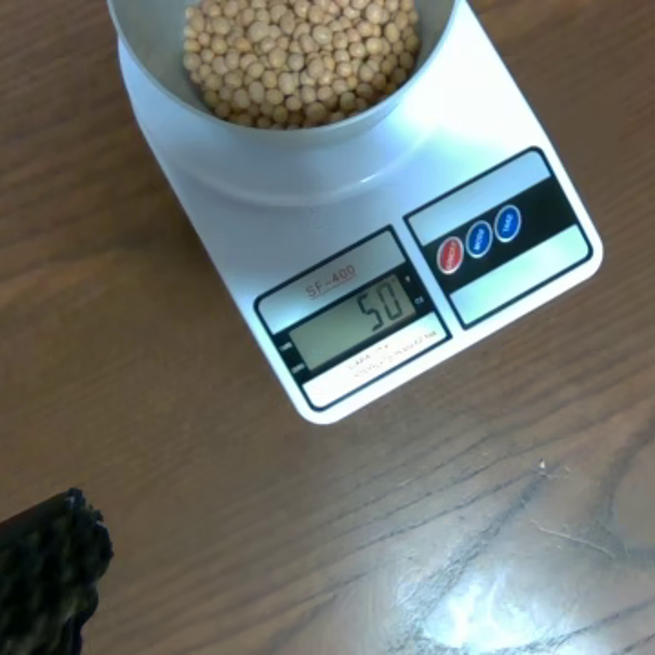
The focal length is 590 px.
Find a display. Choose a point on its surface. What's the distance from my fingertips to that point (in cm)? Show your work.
Where the fingertips would meet: at (385, 537), depth ≈ 9.5 cm
Display: at (379, 306), depth ≈ 25.1 cm
Ahead = object depth − fingertip depth = 25.1 − 9.5 = 15.6 cm
Right of the fingertips ≈ -0.4 cm
Down from the fingertips ≈ -4.3 cm
Distance = √(ahead² + right² + down²) = √(15.6² + (-0.4)² + (-4.3)²) = 16.2 cm
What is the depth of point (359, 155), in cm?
23.3
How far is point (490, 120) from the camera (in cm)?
25.4
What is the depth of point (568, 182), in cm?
25.6
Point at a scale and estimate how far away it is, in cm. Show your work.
Location: (395, 228)
Opposite edges: (195, 226), (498, 60)
Size in the image = √((498 − 195)² + (226 − 60)²) = 345 px
Real size ≈ 14.9 cm
Depth = focal length × real size / size in the image = 590 × 14.9 / 345 = 25.5 cm
